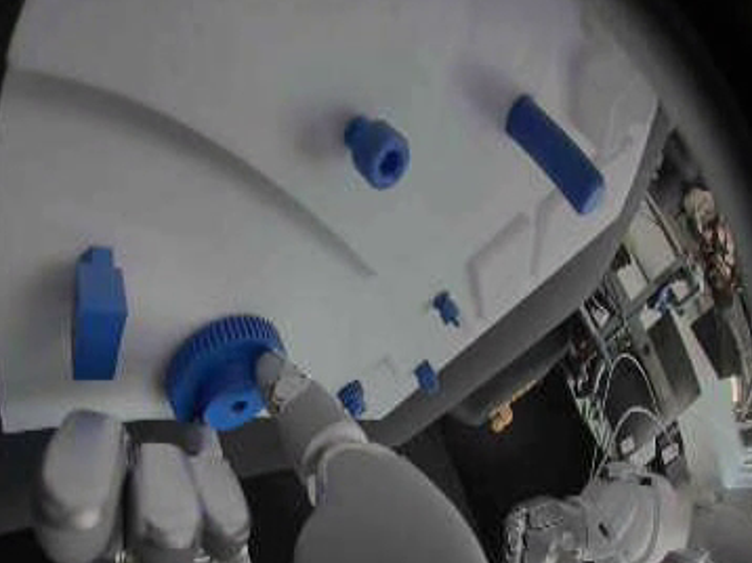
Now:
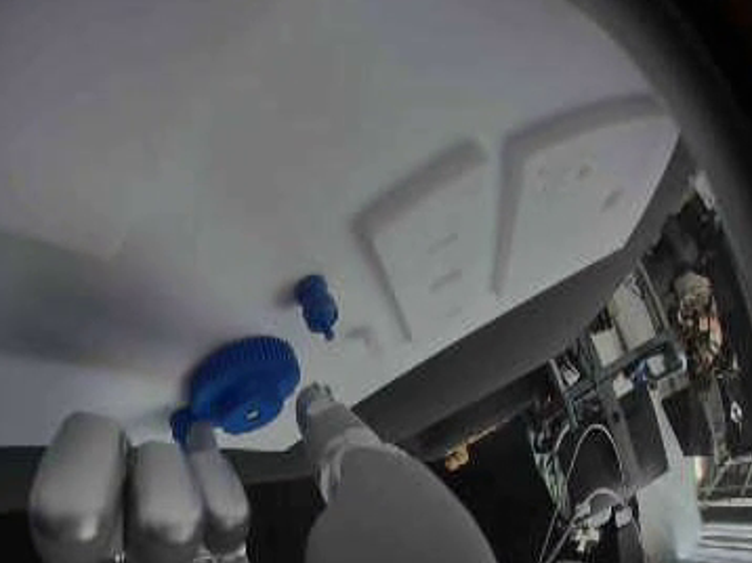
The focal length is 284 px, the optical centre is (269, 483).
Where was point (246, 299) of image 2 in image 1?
[412, 310]
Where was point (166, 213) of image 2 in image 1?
[402, 270]
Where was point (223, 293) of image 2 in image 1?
[404, 308]
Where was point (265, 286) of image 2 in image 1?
[422, 303]
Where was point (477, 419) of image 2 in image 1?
[517, 377]
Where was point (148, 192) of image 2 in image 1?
[400, 260]
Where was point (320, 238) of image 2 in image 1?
[451, 276]
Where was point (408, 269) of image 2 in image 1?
[487, 283]
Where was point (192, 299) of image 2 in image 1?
[390, 312]
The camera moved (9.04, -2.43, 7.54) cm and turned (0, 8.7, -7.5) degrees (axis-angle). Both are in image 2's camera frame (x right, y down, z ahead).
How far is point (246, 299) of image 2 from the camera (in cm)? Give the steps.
Same point in image 1: (412, 310)
Lens distortion: too large to triangulate
Depth by eye ≈ 10.1 cm
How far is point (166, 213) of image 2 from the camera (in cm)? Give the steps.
Same point in image 1: (402, 270)
Lens distortion: too large to triangulate
Depth by eye ≈ 6.1 cm
